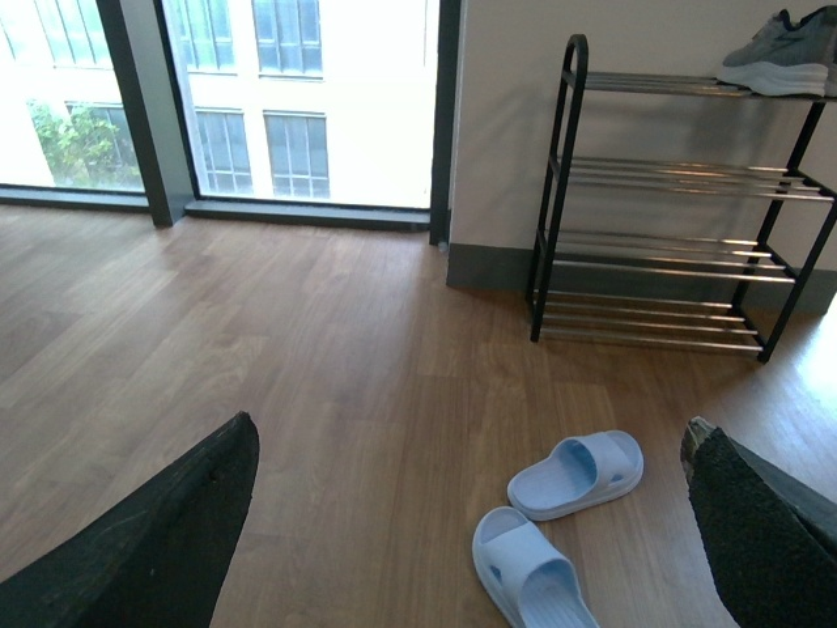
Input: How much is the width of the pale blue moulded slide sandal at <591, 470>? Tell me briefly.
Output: Around 9.3 cm, I'd say.
